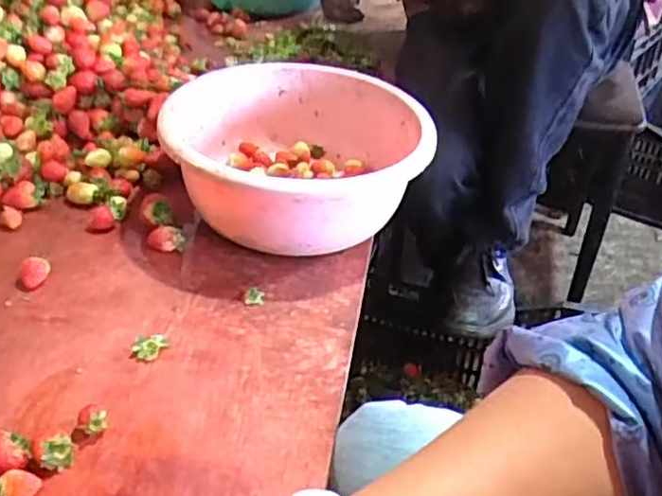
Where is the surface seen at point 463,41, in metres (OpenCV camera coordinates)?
(0.188, -0.294, 0.978)

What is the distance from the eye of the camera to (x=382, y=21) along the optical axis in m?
1.35

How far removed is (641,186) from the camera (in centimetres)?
151.6

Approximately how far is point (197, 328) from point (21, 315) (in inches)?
5.86

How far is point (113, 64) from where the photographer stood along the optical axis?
76.5cm

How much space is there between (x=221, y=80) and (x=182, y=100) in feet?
0.19

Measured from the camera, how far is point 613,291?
1.34 m

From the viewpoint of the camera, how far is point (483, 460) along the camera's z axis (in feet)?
0.96

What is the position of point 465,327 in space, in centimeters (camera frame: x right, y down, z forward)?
(17.4, 10.2, 89.0)

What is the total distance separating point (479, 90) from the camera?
96.9cm

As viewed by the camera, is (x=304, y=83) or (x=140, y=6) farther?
(x=140, y=6)

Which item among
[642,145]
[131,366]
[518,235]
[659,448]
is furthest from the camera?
[642,145]

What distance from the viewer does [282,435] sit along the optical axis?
485 millimetres

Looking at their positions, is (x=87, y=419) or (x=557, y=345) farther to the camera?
(x=87, y=419)

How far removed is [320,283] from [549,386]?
33.7 centimetres

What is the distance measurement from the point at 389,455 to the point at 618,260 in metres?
1.14

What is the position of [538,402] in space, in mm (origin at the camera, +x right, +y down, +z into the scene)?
(95, 71, 316)

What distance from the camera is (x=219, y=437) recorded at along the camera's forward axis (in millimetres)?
481

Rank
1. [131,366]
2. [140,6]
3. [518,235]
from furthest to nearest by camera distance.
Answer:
1. [140,6]
2. [518,235]
3. [131,366]

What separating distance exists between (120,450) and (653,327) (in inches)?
13.49

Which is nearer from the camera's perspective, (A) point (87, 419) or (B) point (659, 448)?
(B) point (659, 448)

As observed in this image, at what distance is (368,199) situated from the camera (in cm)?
61.1

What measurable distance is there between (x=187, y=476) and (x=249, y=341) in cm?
14.1
